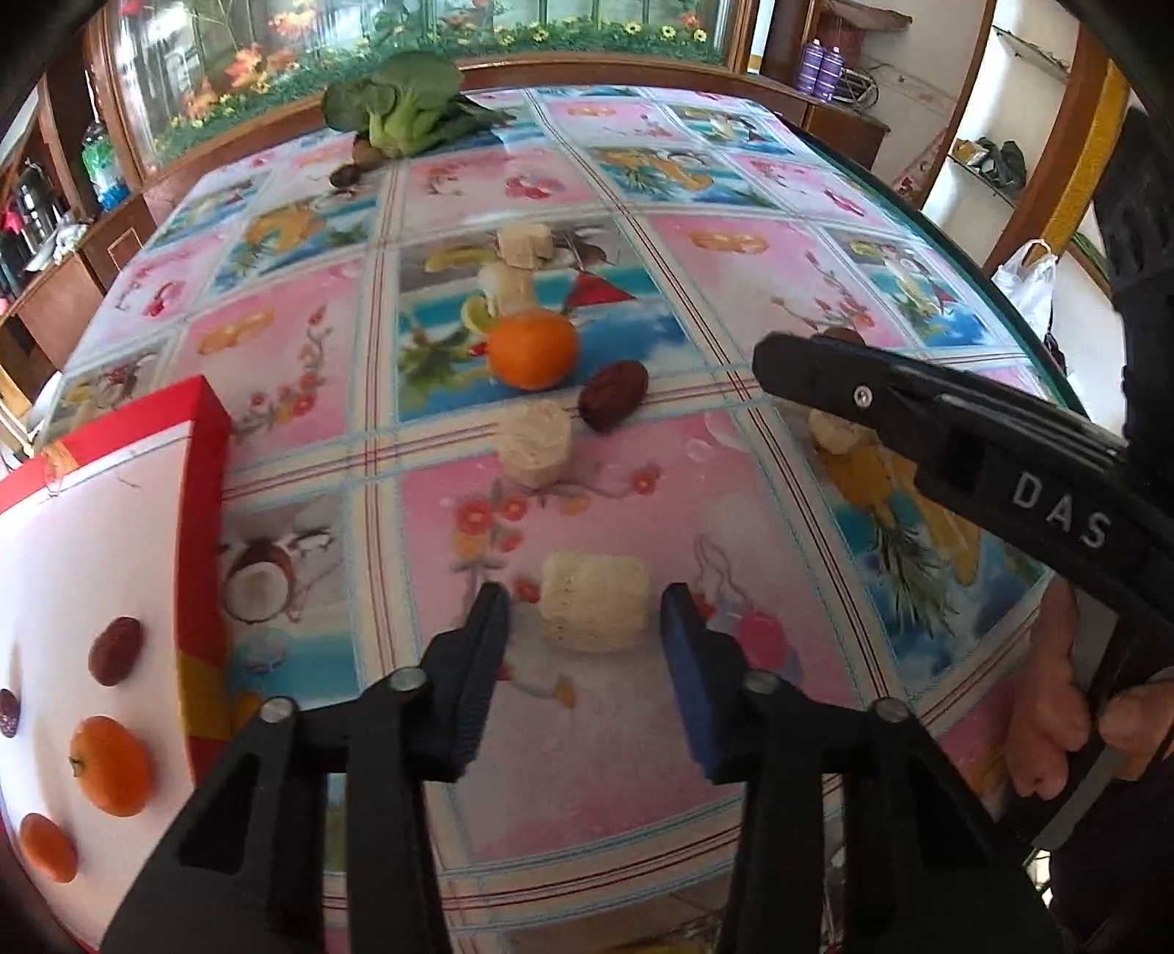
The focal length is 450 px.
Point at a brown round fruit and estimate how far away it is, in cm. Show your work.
Position in the image: (617, 389)
Opposite edges: (594, 374), (632, 412)
Size in pixels = sqrt((632 - 594)**2 + (412 - 374)**2) = 54 px
Actual size ~ 1.8 cm
Distance = focal length * actual size / size in pixels = 450 * 1.8 / 54 = 15.0 cm
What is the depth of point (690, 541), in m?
0.135
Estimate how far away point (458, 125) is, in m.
0.281
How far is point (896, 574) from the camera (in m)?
0.131
